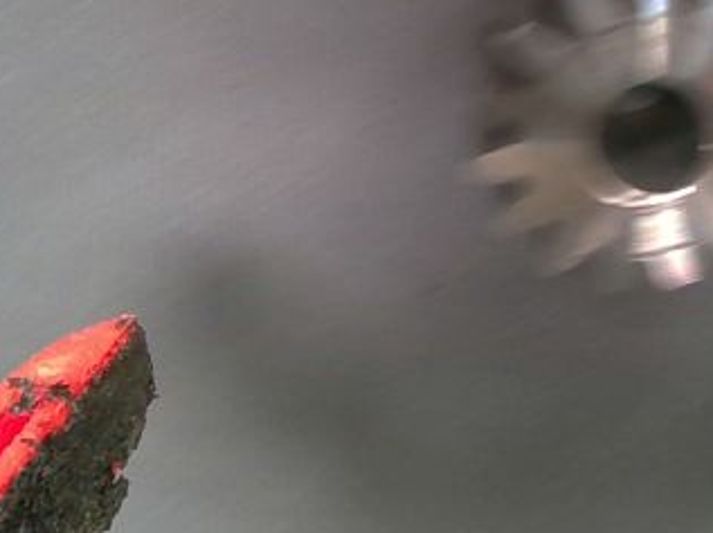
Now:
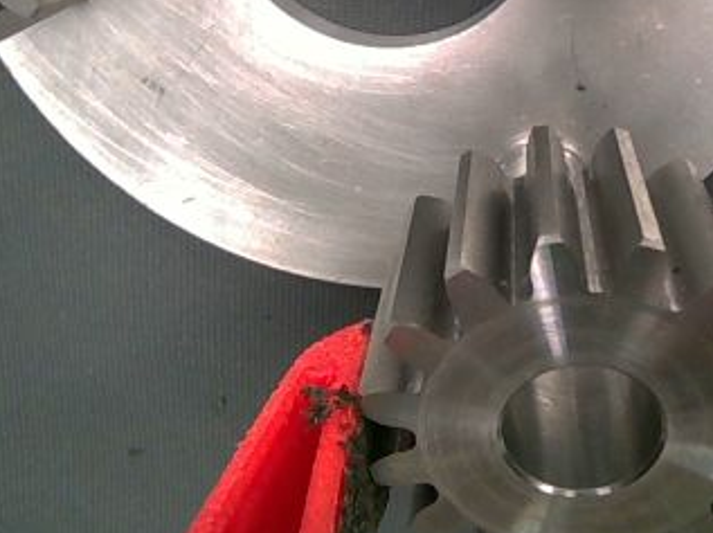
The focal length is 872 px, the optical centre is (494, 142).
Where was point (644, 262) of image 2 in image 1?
moved
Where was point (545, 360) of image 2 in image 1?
moved
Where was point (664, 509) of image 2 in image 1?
moved
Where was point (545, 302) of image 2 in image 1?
moved
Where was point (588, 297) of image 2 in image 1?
moved
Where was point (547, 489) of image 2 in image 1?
moved
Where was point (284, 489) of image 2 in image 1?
on the gripper
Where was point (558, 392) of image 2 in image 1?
moved
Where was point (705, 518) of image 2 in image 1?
on the gripper
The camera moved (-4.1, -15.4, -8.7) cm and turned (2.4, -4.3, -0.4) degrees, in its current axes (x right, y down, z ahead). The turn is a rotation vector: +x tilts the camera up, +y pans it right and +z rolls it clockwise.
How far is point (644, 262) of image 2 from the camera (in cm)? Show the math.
In image 1: it moved, so can't triangulate
Depth by eye ≈ 7.5 cm
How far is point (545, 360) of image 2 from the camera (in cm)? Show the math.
In image 1: it moved, so can't triangulate
Depth by eye ≈ 7.7 cm
